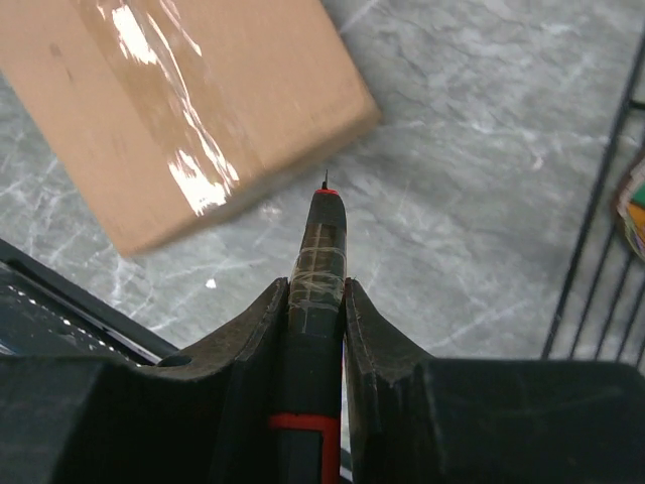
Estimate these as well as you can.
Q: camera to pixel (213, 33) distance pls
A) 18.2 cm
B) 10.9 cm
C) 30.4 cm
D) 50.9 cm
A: A
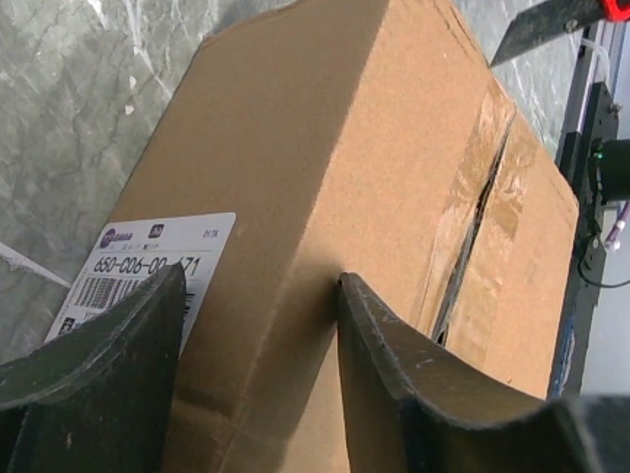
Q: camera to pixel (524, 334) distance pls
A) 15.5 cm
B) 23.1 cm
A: B
